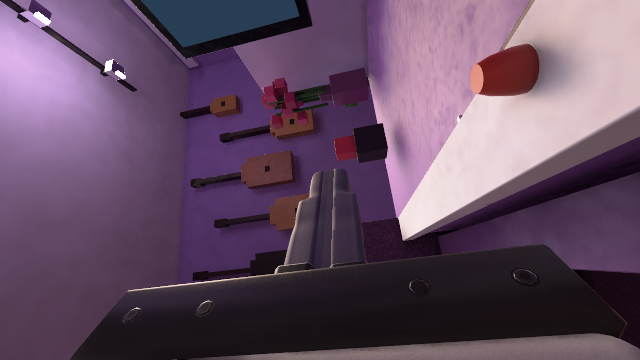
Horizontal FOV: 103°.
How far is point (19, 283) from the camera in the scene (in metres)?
2.268

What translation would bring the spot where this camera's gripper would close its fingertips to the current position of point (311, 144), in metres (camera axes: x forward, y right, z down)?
(4.144, -0.149, -0.595)

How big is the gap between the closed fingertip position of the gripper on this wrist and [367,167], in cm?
391.6

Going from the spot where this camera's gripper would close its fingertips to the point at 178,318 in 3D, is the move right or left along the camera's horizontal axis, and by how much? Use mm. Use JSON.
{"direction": "left", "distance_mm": 41}

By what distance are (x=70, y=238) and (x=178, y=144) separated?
228.2 centimetres

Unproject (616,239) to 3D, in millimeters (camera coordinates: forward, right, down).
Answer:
(294, 338, 68)

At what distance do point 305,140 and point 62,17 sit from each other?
3301mm

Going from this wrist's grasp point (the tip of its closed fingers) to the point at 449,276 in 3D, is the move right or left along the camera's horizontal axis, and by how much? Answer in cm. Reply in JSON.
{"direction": "right", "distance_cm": 2.1}

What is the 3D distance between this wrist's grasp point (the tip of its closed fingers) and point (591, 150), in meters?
0.180

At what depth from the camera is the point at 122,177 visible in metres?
3.421

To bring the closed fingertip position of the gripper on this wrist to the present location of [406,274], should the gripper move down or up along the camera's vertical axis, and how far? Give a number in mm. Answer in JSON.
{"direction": "down", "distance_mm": 19}

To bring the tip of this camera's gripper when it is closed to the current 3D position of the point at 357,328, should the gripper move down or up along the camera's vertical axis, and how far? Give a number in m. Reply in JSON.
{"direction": "down", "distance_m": 0.026}

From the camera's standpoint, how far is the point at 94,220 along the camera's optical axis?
2979mm

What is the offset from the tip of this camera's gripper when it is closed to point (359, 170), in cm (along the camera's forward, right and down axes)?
(385.3, 60.7, -15.1)

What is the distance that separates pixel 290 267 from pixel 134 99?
15.746 ft

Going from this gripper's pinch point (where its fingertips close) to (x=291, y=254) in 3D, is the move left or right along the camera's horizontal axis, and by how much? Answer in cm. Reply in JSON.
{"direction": "left", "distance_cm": 1.7}

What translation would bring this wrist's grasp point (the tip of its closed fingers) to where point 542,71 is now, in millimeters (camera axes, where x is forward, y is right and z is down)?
(24, 145, -77)

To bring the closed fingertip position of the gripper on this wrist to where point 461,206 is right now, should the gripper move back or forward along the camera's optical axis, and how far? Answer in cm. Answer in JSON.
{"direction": "forward", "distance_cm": 21.3}

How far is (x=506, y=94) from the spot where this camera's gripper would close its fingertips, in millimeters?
157

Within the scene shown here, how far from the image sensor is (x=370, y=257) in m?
1.092
